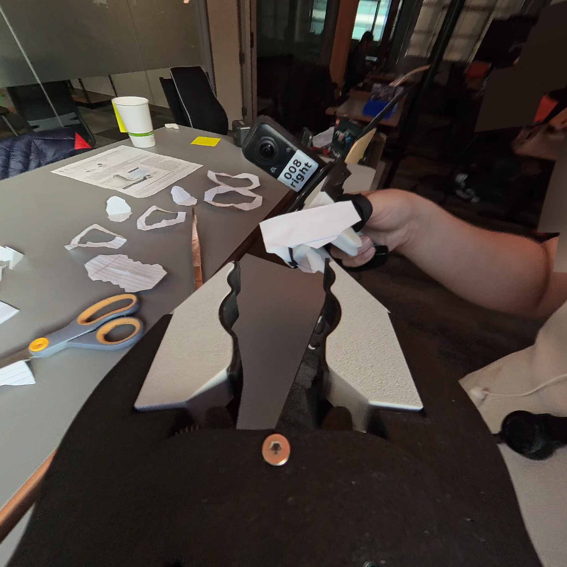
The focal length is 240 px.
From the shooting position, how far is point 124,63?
2.02 meters

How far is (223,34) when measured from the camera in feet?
9.80

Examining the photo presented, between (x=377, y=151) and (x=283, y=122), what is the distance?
1885 millimetres

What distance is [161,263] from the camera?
39.0 centimetres

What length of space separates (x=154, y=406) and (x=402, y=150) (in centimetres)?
230.0

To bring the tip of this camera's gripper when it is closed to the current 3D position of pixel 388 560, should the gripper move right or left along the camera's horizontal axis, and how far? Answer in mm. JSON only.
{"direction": "right", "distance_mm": 17}

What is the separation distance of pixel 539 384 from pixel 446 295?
195.2cm

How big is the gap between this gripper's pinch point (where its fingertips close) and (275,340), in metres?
0.18

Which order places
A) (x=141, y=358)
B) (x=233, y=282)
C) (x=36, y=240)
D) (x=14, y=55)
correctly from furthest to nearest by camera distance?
(x=14, y=55)
(x=36, y=240)
(x=233, y=282)
(x=141, y=358)

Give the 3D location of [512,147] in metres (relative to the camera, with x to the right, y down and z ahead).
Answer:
(2.231, -1.326, 2.320)

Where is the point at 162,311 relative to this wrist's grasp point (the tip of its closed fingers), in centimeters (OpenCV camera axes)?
(-16.6, 5.3, 17.5)

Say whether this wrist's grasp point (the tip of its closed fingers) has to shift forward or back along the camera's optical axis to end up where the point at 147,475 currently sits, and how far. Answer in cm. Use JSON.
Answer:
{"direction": "back", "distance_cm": 10.6}

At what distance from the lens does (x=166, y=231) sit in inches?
17.61

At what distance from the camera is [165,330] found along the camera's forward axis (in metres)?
0.09

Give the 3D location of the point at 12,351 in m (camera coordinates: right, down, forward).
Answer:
(-0.315, 0.079, 0.276)

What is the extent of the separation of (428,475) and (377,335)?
0.136ft

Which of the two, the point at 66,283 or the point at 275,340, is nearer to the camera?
the point at 275,340

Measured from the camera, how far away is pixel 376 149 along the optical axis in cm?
148.2

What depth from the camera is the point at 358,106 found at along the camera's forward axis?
2.93 metres

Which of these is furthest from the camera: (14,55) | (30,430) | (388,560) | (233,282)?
(14,55)

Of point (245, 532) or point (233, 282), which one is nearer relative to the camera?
point (245, 532)

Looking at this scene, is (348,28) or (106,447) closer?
(106,447)

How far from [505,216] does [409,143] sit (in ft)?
7.93

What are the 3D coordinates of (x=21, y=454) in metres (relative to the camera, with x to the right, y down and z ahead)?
(-0.235, 0.154, 0.214)

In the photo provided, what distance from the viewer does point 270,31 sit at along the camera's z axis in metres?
3.69

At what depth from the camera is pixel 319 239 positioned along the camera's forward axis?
0.512 feet

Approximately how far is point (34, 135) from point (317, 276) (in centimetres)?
106.9
